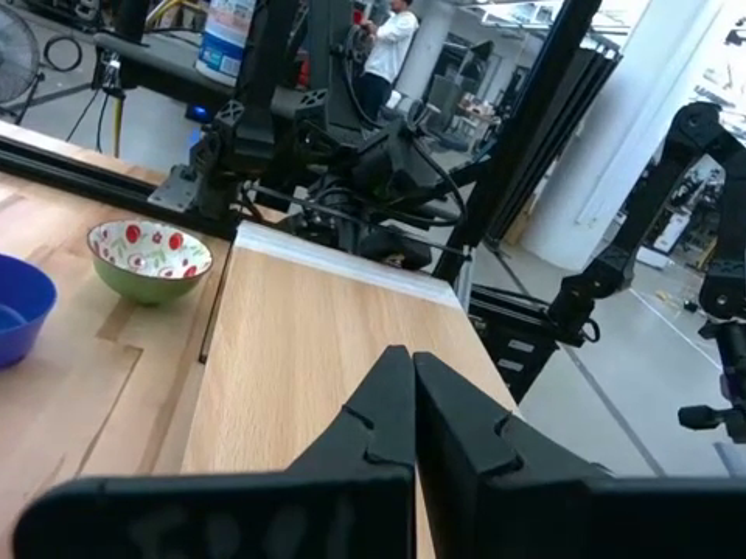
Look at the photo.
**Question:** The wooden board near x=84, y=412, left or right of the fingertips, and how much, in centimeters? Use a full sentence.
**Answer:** Relative to the jaws, the side-to-side position of the wooden board near x=84, y=412 is 22.5 cm left.

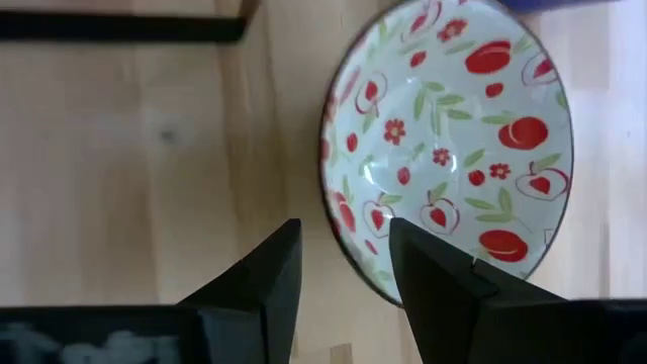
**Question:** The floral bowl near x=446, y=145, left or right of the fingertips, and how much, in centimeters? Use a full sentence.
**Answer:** Relative to the jaws, the side-to-side position of the floral bowl near x=446, y=145 is 5.4 cm right.

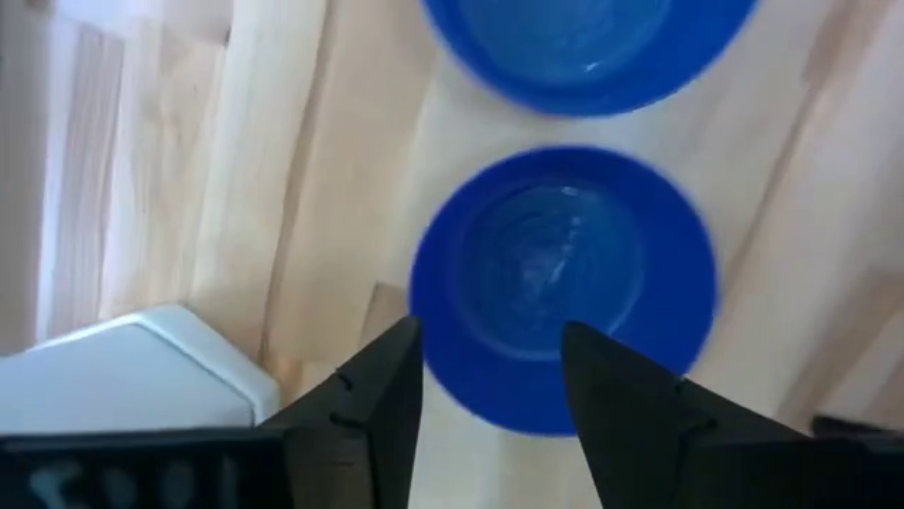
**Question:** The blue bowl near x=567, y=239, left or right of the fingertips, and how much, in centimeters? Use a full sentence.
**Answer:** Relative to the jaws, the side-to-side position of the blue bowl near x=567, y=239 is 4.1 cm right.

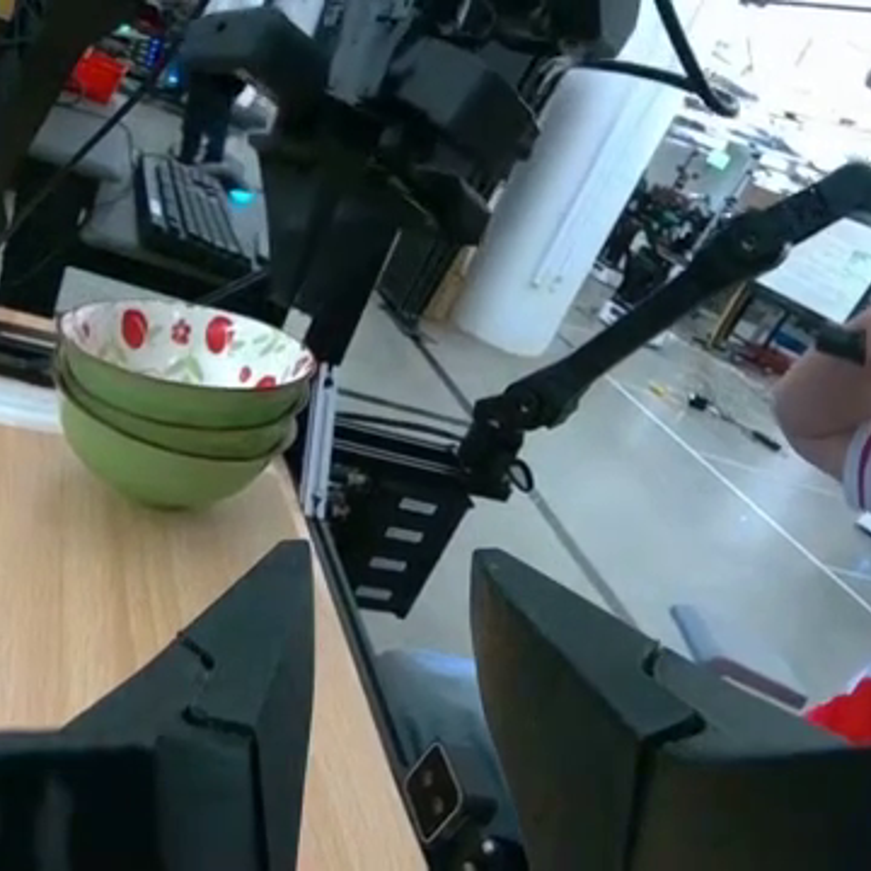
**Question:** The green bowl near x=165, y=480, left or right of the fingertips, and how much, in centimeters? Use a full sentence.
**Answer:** Relative to the jaws, the side-to-side position of the green bowl near x=165, y=480 is 8.4 cm left.

